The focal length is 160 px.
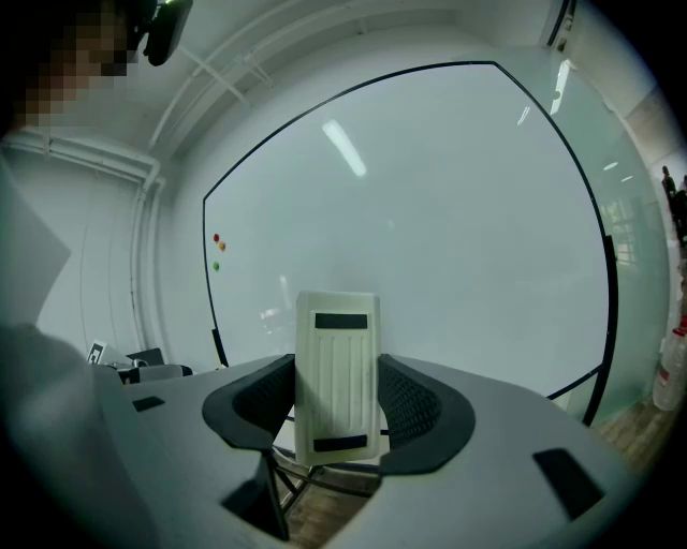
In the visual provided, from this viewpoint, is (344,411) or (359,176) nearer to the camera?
(344,411)

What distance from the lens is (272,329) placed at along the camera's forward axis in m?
0.393

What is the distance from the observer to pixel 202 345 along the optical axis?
2.037ft

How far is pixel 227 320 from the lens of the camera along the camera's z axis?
480mm

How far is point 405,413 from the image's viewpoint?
6.5 centimetres

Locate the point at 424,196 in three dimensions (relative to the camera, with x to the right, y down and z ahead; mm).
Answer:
(148, -139, 257)

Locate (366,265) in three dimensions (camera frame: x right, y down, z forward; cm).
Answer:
(4.5, -1.5, 30.0)

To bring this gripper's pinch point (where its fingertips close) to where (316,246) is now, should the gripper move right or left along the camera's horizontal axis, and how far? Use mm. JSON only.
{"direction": "left", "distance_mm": 49}

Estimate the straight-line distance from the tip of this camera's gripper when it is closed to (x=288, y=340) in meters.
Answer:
0.315

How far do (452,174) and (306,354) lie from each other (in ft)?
1.158

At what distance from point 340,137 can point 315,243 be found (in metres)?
0.263

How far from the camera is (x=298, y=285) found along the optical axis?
14.08 inches

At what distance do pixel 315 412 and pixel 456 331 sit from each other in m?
0.265

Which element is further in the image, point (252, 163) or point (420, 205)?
point (252, 163)

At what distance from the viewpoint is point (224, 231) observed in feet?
1.569

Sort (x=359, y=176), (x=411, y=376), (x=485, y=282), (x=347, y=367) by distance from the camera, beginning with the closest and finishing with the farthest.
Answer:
(x=411, y=376) → (x=347, y=367) → (x=485, y=282) → (x=359, y=176)

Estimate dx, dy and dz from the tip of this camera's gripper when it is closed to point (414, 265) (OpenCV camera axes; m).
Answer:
(0.133, -0.067, 0.161)

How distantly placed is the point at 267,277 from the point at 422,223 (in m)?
0.371

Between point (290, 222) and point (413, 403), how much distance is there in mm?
390

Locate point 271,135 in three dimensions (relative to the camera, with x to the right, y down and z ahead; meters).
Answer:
(-0.228, -0.443, 0.401)

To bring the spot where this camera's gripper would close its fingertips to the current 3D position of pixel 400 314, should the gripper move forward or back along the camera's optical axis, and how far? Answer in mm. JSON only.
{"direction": "forward", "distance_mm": 169}

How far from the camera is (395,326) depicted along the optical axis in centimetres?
27.9

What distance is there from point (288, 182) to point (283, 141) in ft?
0.525

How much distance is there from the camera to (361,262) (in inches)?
11.95

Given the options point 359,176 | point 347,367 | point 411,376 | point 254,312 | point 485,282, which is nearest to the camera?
point 411,376

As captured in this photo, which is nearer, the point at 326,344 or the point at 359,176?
the point at 326,344

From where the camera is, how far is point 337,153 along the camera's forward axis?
0.319 m
